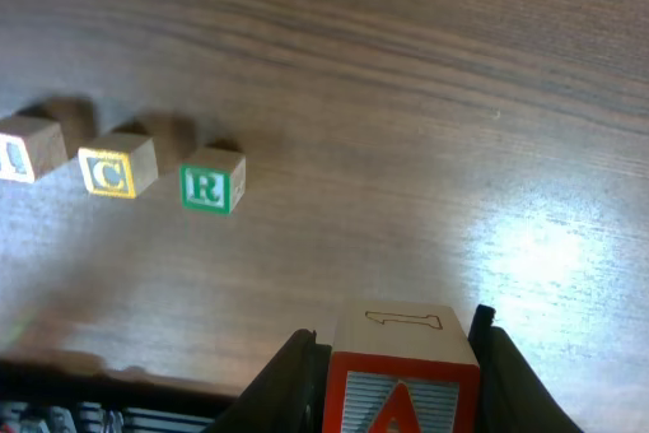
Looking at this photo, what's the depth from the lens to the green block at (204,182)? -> about 24.9 centimeters
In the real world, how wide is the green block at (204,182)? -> about 3.1 centimeters
